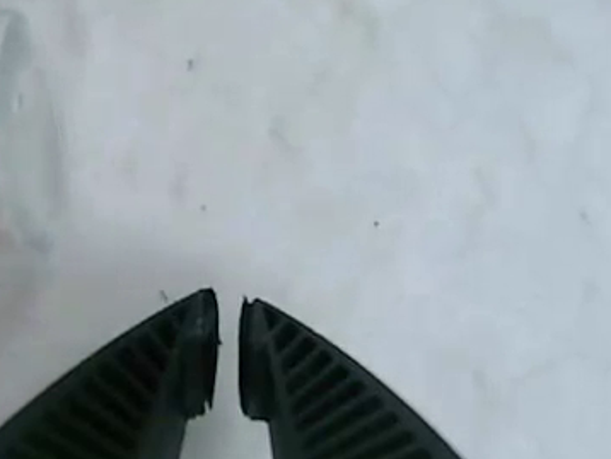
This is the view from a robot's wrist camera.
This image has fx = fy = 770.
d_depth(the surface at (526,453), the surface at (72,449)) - 5.6cm.
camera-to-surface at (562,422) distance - 15.4cm.
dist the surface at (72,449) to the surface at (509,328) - 9.1cm.
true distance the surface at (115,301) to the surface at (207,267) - 1.9cm.
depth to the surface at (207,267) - 15.0cm.
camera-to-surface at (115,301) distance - 14.8cm.
